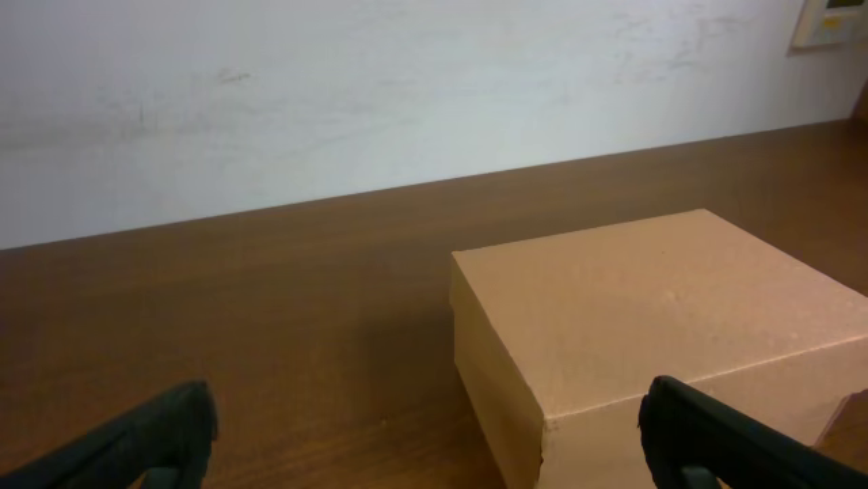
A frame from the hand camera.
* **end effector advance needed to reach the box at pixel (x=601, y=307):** 5 inches
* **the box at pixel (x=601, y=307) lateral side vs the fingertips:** right
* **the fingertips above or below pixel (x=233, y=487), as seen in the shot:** above
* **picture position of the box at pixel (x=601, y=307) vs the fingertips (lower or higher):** higher
